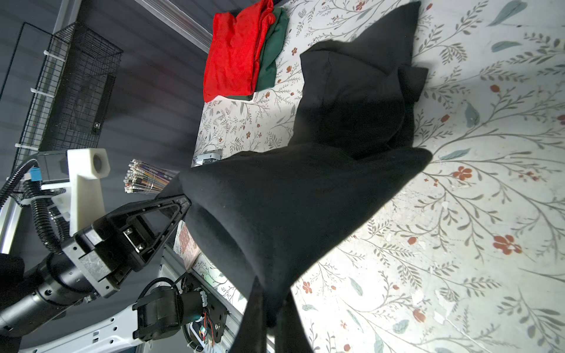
### Estimate the real-world distance between point (485,276) and point (146,167).
[A] 128cm [B] 17cm [C] 66cm [D] 34cm
[C] 66cm

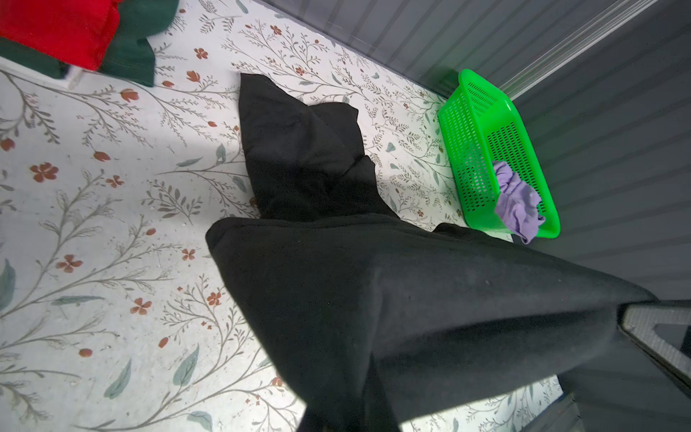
### Estimate the real-world distance between point (89,52) and point (510,48).
[A] 78cm [B] 44cm
[A] 78cm

